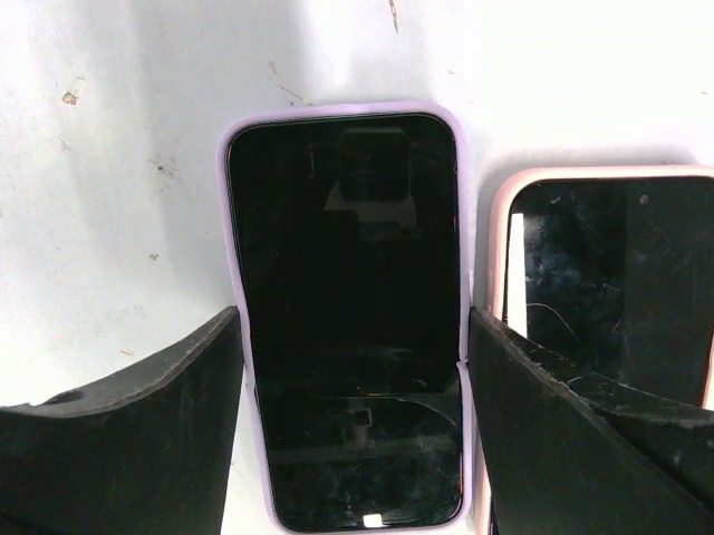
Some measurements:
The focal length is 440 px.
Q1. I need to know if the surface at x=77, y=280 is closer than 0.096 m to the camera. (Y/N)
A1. N

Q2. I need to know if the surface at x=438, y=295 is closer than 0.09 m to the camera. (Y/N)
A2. N

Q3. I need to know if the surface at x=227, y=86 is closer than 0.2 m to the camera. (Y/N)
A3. Y

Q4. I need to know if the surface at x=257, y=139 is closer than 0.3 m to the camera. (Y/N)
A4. Y

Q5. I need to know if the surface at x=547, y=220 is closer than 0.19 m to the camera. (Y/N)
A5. Y

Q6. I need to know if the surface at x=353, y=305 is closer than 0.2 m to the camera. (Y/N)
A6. Y

